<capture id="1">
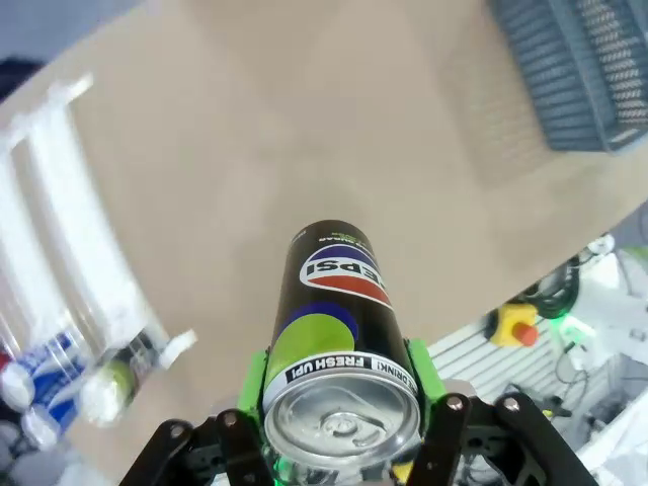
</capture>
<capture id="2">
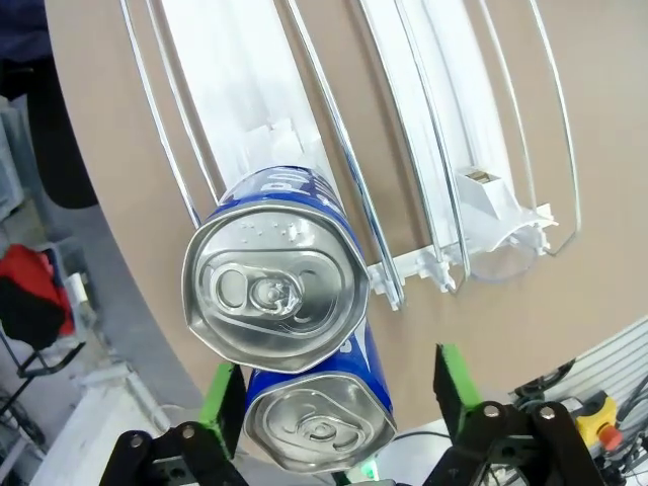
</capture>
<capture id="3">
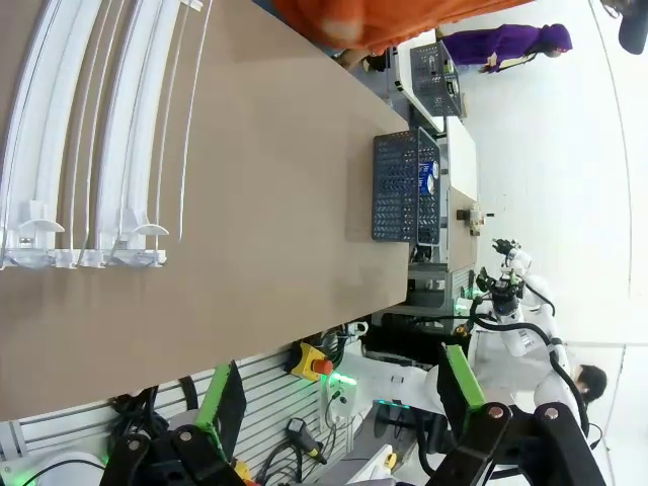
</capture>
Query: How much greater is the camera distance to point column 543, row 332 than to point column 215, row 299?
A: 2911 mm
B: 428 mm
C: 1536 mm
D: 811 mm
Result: B
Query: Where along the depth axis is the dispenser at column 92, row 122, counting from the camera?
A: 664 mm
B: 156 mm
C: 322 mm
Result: C
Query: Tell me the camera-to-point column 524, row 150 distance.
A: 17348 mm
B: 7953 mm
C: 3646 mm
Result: C
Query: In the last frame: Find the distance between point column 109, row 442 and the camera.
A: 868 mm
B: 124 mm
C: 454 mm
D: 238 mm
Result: C
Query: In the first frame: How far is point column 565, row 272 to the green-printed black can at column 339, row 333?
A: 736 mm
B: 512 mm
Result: A
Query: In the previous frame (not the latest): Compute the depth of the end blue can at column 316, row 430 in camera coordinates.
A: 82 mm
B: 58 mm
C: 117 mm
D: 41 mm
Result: C
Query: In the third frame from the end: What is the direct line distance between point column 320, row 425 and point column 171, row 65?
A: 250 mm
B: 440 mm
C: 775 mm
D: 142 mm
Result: B
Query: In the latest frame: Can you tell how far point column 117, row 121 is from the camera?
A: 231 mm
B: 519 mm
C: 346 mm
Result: C
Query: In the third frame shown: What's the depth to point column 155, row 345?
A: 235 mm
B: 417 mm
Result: B
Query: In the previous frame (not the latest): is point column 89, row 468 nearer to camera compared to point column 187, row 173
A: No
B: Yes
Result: A
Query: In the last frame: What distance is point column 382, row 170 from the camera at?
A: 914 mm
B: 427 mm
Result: A
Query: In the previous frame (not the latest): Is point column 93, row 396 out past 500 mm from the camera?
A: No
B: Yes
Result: B
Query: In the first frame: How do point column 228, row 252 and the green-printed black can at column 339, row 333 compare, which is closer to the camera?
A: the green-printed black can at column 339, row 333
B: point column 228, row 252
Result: A
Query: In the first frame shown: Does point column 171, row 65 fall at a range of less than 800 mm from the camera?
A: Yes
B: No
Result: A
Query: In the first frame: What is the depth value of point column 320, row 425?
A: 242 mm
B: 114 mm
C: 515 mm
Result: B
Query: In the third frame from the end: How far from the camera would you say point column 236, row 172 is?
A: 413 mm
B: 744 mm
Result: A
